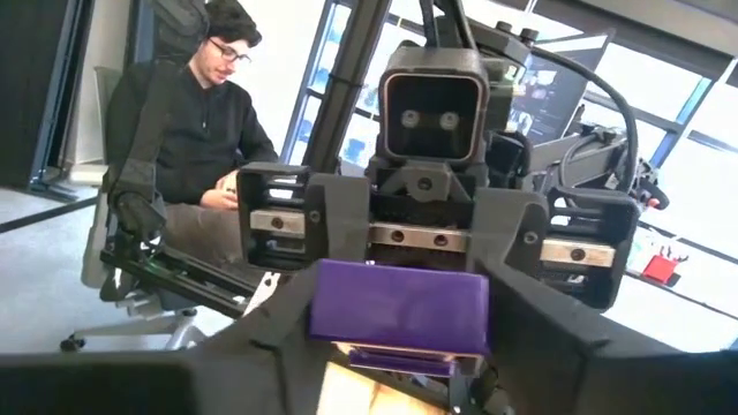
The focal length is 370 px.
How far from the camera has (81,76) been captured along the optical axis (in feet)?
6.228

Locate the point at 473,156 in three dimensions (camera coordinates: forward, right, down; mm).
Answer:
(184, 47, -25)

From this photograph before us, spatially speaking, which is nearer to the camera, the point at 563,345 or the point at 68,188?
the point at 563,345

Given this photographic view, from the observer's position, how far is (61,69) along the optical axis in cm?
184.9

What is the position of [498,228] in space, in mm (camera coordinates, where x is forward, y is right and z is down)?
(151, 49, 9)

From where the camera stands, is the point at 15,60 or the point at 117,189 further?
the point at 15,60

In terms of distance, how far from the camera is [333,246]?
162 millimetres

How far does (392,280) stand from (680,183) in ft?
12.624

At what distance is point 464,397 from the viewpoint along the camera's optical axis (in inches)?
22.07

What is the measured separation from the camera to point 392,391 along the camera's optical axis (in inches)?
21.78

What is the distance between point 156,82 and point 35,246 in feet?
5.439

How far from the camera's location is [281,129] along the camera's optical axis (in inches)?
124.82

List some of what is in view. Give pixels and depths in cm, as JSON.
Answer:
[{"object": "seated person", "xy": [197, 127], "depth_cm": 119.5}]

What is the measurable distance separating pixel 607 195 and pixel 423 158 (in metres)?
0.084

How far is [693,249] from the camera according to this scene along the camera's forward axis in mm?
3094

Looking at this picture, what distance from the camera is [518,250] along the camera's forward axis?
0.516 feet

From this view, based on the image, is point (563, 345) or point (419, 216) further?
point (419, 216)

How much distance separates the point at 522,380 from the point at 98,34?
2.493 m
